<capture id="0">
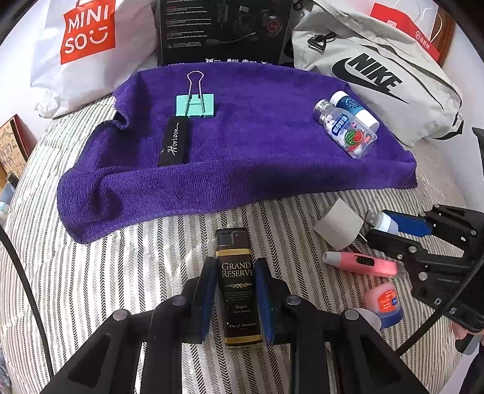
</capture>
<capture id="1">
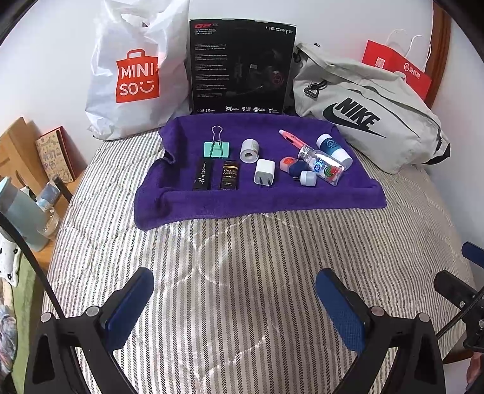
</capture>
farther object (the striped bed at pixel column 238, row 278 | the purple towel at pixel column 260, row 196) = the purple towel
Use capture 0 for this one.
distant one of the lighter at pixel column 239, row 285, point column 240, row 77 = point column 240, row 77
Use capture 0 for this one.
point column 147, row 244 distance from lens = 12.4cm
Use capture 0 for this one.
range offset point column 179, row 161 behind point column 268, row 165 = 2.1cm
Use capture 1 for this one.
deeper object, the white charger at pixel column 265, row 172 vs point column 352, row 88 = point column 352, row 88
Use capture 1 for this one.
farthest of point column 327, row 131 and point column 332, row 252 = point column 327, row 131
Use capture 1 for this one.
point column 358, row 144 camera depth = 36.1cm
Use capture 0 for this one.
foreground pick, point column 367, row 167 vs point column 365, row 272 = point column 365, row 272
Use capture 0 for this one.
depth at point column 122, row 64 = 19.7cm
